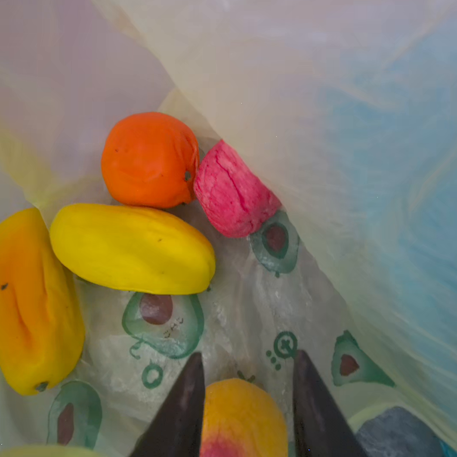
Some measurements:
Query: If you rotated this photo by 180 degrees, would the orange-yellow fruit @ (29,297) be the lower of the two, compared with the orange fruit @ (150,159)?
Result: no
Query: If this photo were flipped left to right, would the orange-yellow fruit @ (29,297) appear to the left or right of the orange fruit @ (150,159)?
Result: right
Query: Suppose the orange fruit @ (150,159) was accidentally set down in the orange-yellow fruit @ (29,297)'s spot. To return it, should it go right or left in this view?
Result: right
